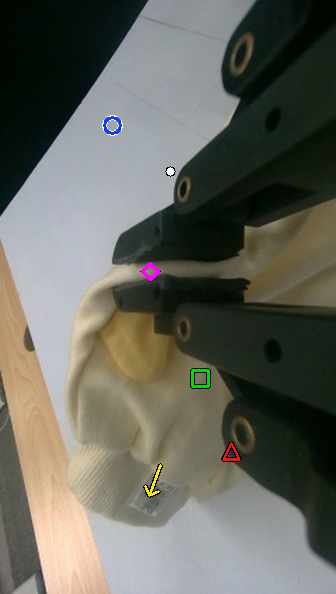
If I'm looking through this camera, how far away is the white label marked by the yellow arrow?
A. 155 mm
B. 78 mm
A
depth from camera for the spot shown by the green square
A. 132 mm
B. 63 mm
A
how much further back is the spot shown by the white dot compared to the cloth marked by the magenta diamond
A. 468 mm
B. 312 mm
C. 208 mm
C
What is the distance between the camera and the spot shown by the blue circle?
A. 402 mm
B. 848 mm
A
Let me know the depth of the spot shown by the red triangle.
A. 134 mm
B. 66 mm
B
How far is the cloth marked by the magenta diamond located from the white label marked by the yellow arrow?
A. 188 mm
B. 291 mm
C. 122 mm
C
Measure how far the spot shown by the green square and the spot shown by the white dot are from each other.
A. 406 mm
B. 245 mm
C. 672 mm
B
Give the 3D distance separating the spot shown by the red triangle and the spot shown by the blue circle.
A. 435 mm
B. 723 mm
A
